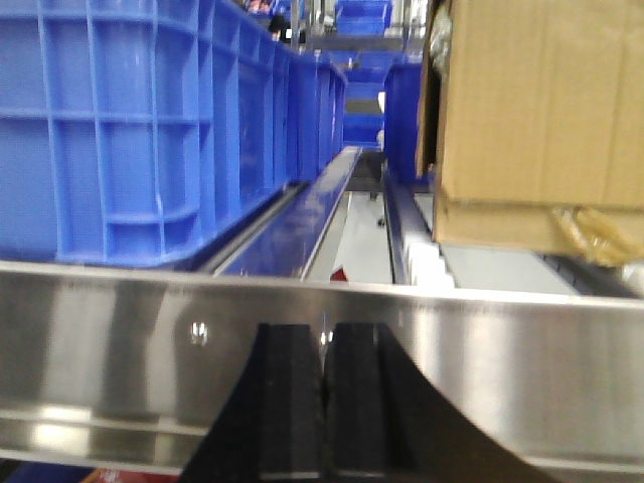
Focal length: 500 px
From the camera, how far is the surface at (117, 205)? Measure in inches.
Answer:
That's 10.9 inches.
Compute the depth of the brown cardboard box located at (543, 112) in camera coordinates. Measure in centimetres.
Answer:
Somewhere near 33.7 centimetres.
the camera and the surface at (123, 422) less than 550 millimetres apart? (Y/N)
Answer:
Y
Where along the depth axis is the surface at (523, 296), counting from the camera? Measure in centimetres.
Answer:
About 21.9 centimetres.
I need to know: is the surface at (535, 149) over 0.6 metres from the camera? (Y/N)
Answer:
N
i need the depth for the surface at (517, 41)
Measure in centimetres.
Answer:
It's about 33.3 centimetres away.
